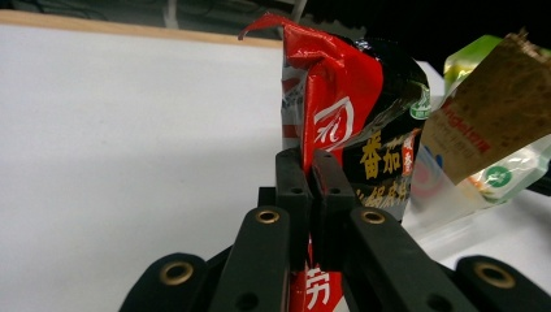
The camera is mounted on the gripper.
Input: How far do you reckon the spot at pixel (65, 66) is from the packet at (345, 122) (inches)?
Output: 12.8in
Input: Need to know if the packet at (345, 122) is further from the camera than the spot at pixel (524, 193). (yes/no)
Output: No
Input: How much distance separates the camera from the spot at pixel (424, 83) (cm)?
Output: 13.7cm
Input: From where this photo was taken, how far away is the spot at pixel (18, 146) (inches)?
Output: 9.2in
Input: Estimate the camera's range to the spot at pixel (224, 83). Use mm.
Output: 373mm
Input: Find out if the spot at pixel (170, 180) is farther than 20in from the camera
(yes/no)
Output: No
